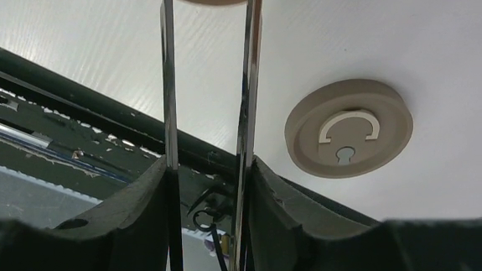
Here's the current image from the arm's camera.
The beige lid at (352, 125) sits 30.1 centimetres from the camera.
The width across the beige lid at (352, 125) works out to 11.2 centimetres.
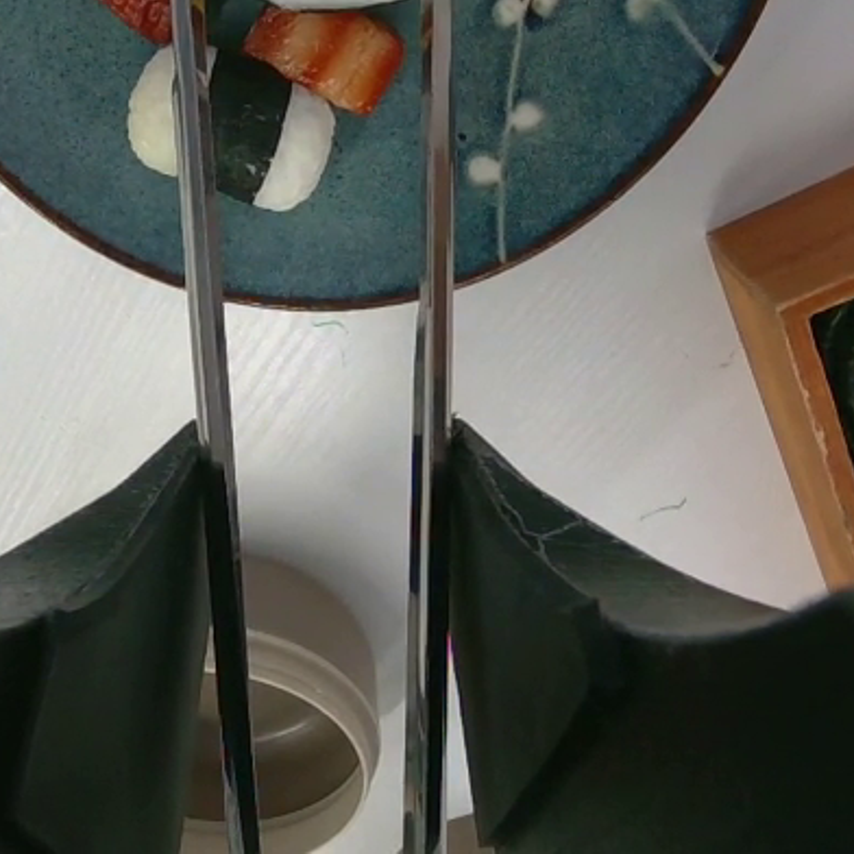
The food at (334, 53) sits 19.8 centimetres from the camera.
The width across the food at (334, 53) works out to 1.9 centimetres.
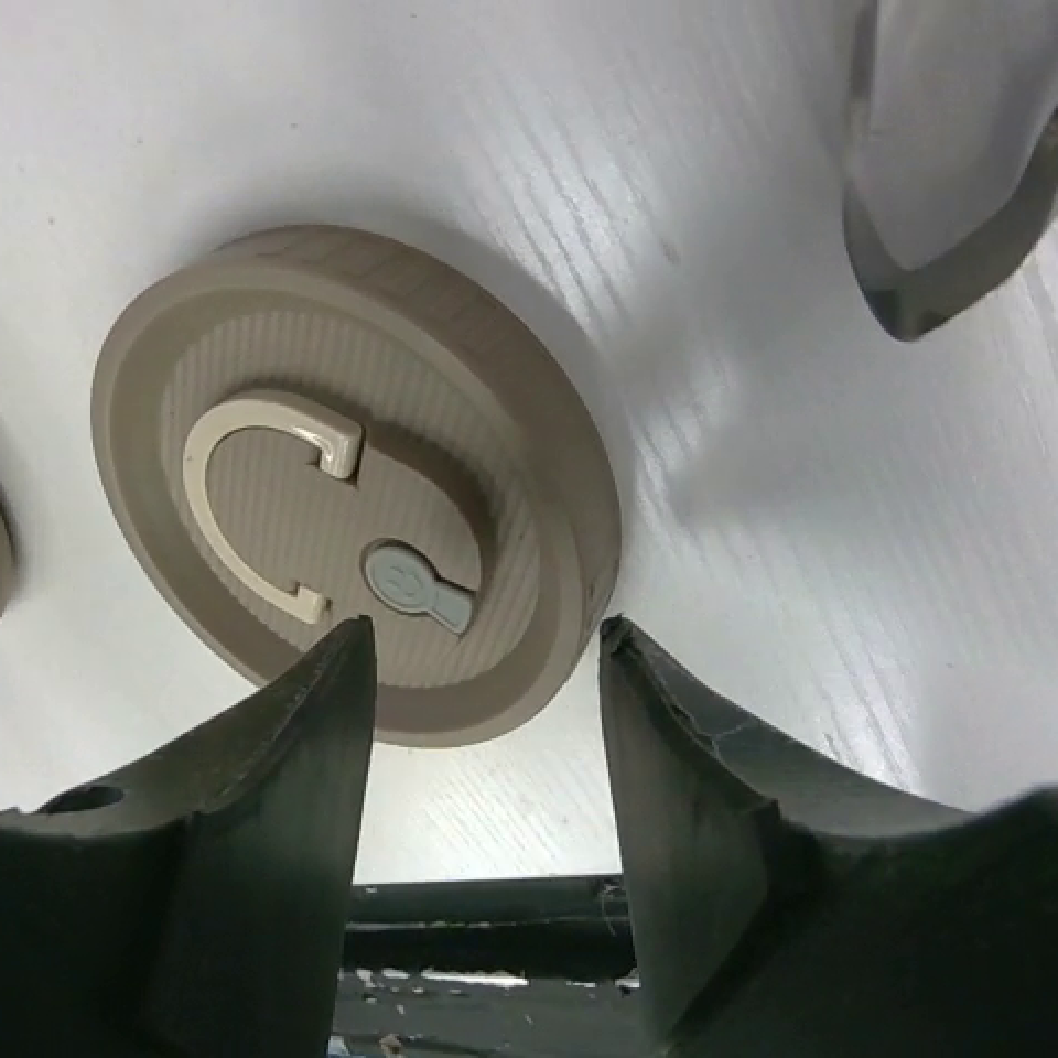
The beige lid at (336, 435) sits 15.8 centimetres from the camera.
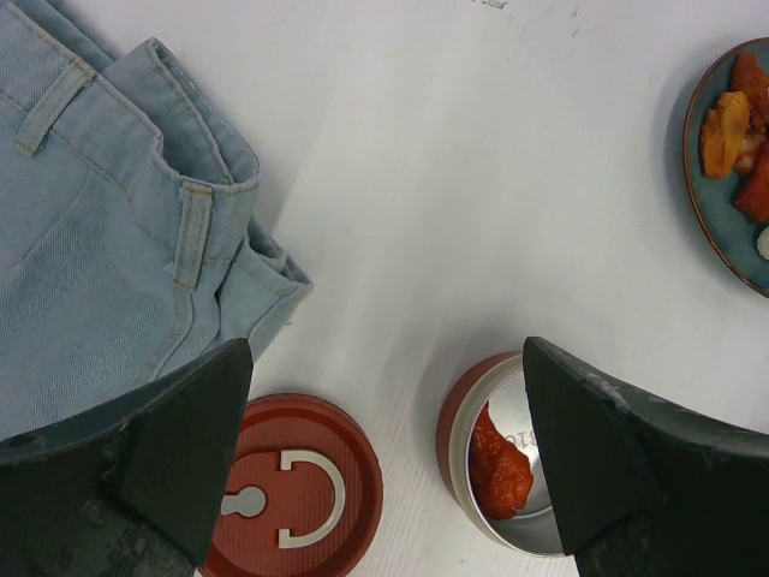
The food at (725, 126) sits 33.7 centimetres from the camera.
